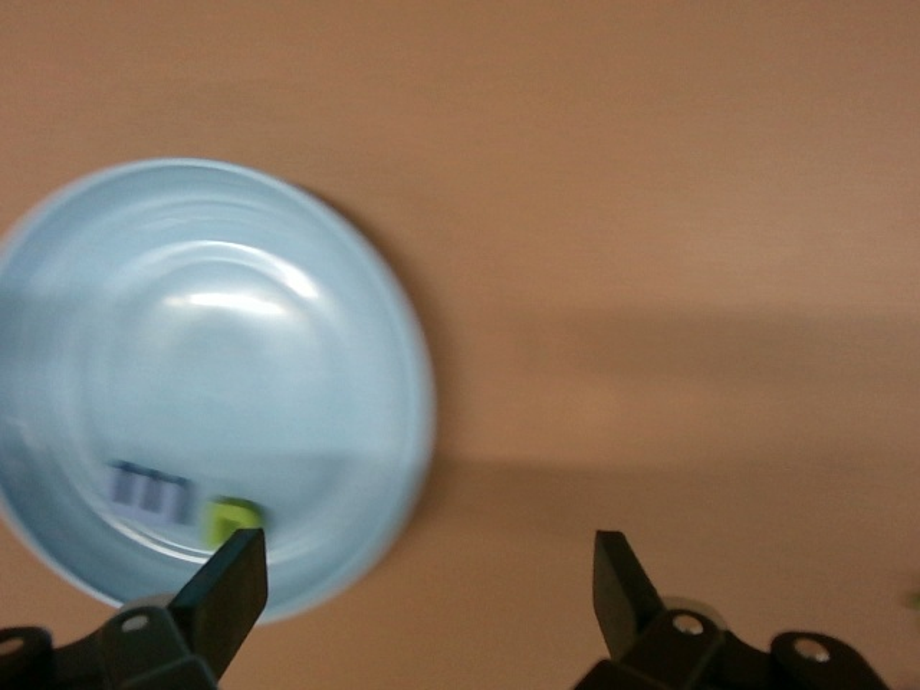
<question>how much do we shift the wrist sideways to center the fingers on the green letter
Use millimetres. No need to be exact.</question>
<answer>left 97 millimeters</answer>
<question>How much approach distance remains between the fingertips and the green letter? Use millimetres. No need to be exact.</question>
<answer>roughly 87 millimeters</answer>
